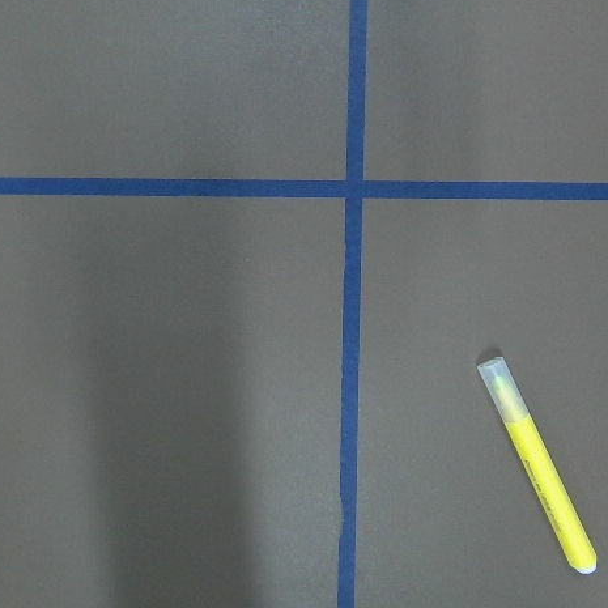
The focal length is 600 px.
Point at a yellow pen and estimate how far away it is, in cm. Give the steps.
Pixel: (547, 483)
Endpoints: (489, 359), (589, 573)
Size in the image = √((589 - 489)² + (573 - 359)²) = 236 px
Physical size ≈ 13.8 cm
Depth = focal length × physical size / size in the image = 600 × 13.8 / 236 = 35.1 cm
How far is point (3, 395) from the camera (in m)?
0.362
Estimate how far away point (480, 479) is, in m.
0.358
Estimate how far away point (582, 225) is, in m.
0.350
